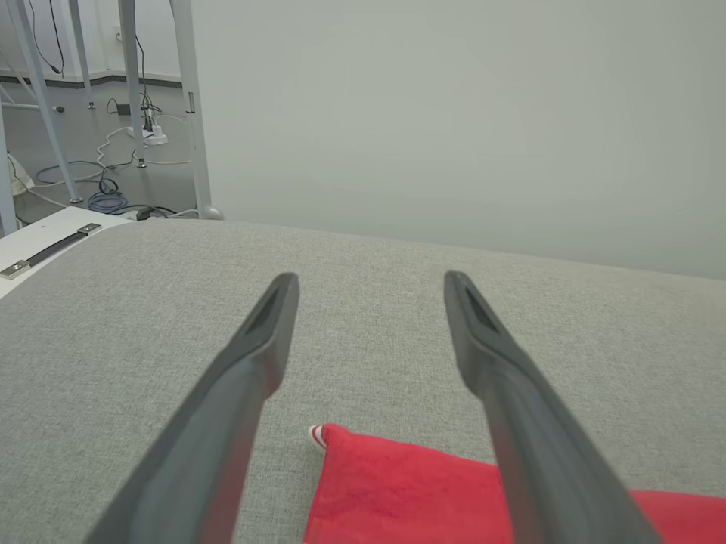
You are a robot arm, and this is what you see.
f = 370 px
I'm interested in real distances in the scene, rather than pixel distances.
* **Euclidean distance pixel (99, 332) to pixel (397, 493):** 26 cm.
* **farthest of pixel (99, 332) and pixel (53, 165):** Pixel (53, 165).
* **lens-to-pixel (258, 267) distance:** 37 cm.
* **less depth (pixel (625, 60) vs pixel (397, 493)):** Pixel (397, 493).
